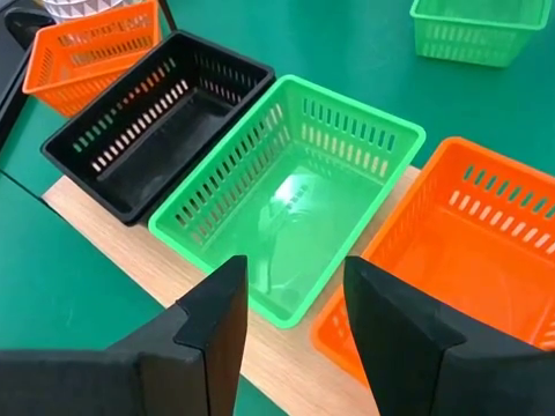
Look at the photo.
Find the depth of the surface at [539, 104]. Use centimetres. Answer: Estimated at 37.4 centimetres.
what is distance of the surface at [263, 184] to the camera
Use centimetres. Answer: It's about 30.5 centimetres away.
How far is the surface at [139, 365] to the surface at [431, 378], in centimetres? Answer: Best guess: 4.8 centimetres.
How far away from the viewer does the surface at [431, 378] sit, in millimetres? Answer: The camera is 62 millimetres from the surface at [431, 378].
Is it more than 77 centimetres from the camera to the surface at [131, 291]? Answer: no
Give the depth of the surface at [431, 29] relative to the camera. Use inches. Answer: Approximately 15.6 inches.
